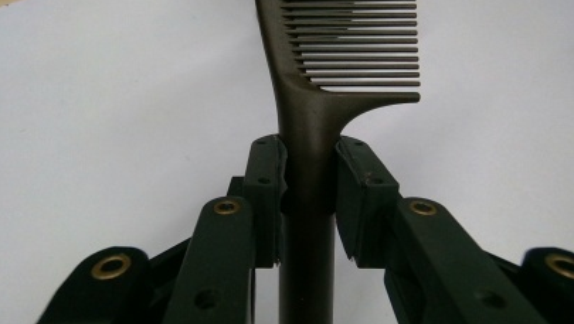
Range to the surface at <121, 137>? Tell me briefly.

Approximately 19.6 cm.

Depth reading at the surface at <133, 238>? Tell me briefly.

Around 16.4 cm.

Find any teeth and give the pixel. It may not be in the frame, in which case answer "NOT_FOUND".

<355, 40>

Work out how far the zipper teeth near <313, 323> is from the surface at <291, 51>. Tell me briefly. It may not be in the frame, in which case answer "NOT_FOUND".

NOT_FOUND

